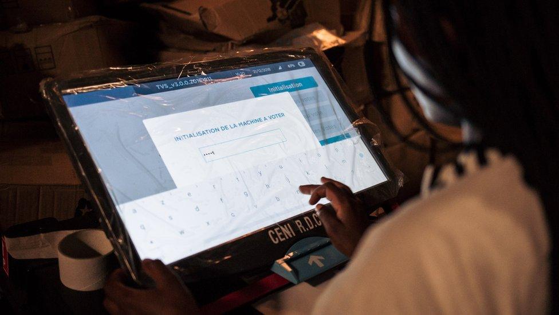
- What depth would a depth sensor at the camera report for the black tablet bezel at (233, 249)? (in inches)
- 46.8 in.
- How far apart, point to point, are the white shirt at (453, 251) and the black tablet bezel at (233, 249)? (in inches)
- 18.3 in.
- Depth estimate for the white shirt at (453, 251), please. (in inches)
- 32.6 in.
